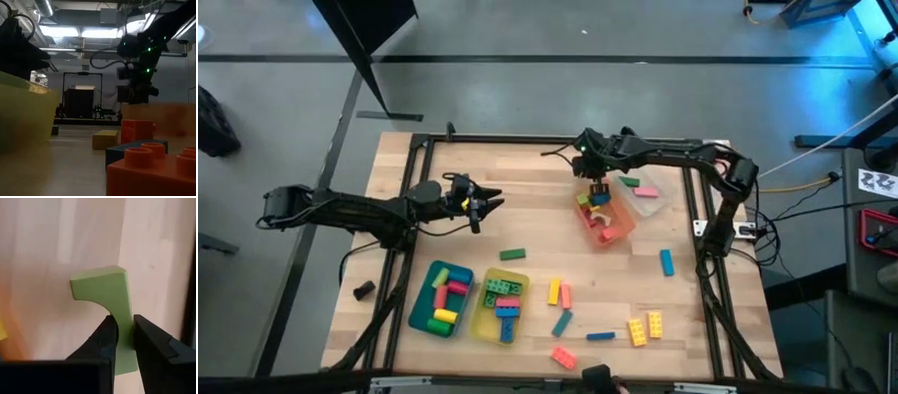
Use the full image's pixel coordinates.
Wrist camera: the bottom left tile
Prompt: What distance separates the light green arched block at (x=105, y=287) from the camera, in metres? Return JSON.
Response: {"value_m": 0.091}

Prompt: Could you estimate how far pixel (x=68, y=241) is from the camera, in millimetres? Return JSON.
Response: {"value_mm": 160}

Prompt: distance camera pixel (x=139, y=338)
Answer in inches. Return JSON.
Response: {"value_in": 3.3}

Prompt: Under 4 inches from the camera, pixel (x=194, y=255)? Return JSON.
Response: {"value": false}

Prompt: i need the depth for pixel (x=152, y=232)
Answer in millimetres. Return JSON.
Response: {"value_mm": 190}

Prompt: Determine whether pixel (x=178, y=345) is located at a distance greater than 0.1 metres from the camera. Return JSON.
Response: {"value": false}

